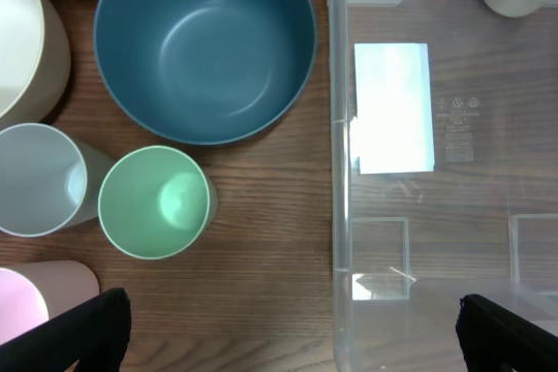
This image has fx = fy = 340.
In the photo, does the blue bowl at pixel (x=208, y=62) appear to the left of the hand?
yes
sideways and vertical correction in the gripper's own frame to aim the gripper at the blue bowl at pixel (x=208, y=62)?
left by 3.3 in / up by 1.5 in
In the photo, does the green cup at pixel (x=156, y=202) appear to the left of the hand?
yes
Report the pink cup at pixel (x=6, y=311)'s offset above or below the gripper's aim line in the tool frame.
down by 5.3 in
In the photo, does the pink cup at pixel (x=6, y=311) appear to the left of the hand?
yes
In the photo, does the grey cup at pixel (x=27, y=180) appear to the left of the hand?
yes
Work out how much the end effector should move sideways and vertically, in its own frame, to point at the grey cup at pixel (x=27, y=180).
left by 8.5 in / down by 1.5 in
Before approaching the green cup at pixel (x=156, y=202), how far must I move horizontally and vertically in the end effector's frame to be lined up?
left by 5.0 in / down by 2.8 in
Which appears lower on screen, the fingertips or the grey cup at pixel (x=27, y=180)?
the fingertips
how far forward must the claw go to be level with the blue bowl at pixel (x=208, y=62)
10.4 in
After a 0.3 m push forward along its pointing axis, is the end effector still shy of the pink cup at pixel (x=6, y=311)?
no
